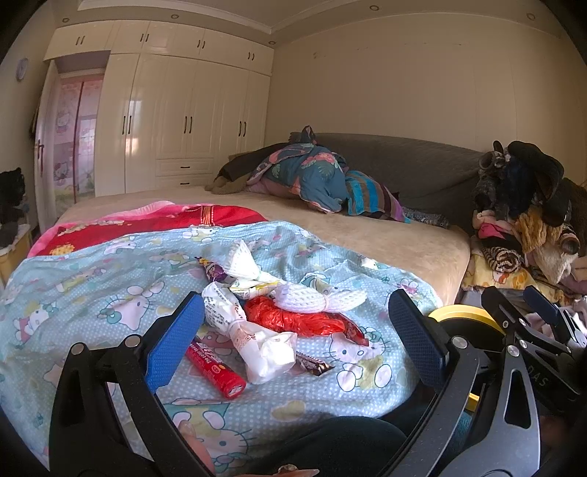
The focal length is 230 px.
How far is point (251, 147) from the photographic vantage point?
3.099 meters

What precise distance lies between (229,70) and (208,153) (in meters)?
1.242

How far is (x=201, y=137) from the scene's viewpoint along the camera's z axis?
255.3cm

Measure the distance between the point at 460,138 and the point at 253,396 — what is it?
2.083 meters

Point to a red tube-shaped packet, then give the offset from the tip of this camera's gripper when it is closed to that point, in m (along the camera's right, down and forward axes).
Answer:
(215, 368), offset (-0.085, 0.113, 0.074)

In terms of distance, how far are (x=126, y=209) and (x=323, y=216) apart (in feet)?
3.479

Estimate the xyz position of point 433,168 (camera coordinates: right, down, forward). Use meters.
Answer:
(1.064, -0.493, 1.424)

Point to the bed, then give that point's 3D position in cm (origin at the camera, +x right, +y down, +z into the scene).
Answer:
(385, 234), at (41.1, 0.4, 94.9)

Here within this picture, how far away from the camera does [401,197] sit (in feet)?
5.330

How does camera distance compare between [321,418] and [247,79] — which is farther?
[247,79]

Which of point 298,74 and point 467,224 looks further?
point 298,74

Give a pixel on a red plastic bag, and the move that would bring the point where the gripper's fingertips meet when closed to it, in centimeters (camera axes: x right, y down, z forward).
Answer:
(294, 319), offset (0.2, 8.5, 17.0)

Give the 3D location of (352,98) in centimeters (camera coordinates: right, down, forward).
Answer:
(63.1, -145.8, 206.1)

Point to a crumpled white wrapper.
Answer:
(253, 340)

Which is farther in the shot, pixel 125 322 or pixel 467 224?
pixel 467 224

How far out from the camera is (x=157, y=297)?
0.324 m

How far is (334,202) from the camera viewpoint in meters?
1.230

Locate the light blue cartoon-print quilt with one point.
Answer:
(92, 293)

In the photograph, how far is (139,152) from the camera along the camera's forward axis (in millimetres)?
2060

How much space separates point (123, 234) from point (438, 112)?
2.265 metres

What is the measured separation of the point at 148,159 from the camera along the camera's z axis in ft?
7.124

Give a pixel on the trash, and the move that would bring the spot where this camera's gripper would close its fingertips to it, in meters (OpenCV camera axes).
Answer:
[271,316], offset (-0.030, 0.079, 0.166)

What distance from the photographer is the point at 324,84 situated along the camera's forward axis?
7.455 ft
